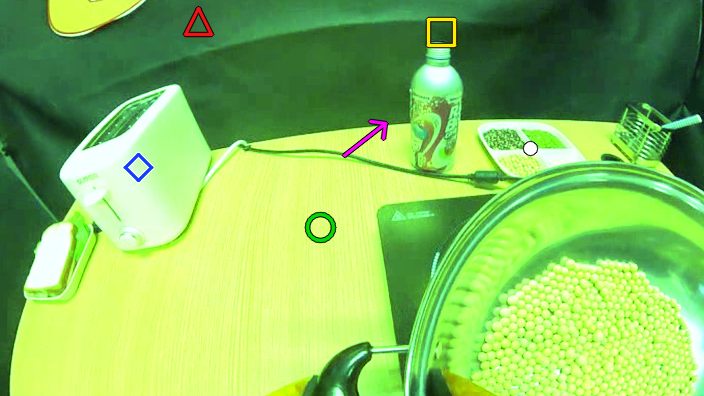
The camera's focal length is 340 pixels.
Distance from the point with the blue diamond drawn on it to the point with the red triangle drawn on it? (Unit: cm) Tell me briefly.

About 33.4 cm.

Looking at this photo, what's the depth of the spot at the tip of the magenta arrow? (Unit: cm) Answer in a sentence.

It's 62.6 cm away.

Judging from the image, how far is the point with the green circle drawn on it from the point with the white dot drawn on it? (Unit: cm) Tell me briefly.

Close to 31.2 cm.

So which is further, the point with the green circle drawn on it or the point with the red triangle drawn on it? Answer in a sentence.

That's the point with the red triangle drawn on it.

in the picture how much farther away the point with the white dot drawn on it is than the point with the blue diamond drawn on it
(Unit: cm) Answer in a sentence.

I'd say 10.2 cm.

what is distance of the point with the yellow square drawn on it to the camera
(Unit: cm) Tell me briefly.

About 50.8 cm.

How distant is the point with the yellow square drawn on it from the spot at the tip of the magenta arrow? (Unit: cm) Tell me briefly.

Just about 22.8 cm.

